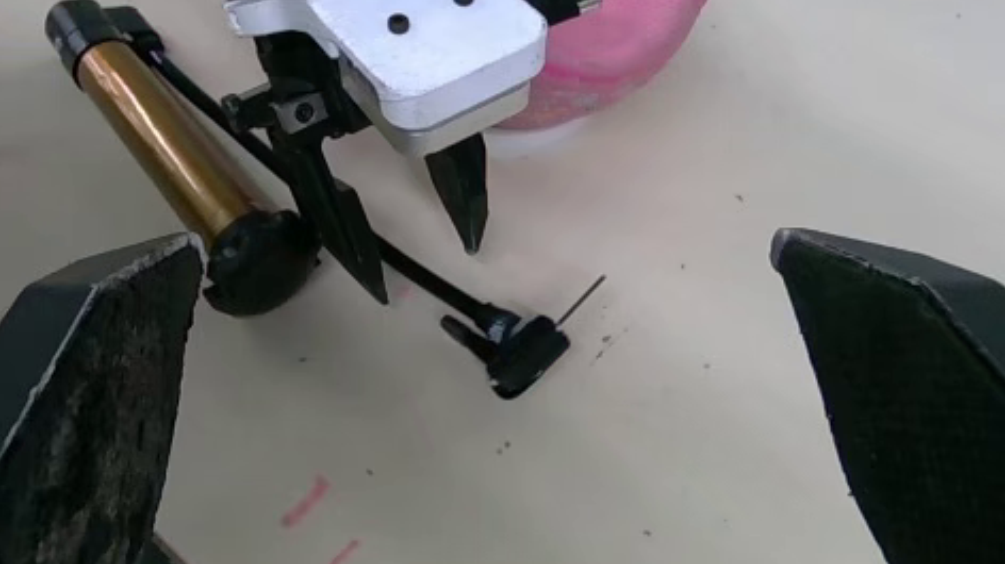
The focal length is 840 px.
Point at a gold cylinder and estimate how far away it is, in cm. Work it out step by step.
Position in the image: (192, 171)
Edges: (136, 158), (191, 115)
Apparent size = sqrt((191 - 136)**2 + (158 - 115)**2) = 70 px
Physical size ~ 2.8 cm
Depth = focal length * physical size / apparent size = 840 * 2.8 / 70 = 33.6 cm
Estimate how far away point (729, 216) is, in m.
0.367
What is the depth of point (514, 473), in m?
0.280
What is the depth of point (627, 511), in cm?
27.4
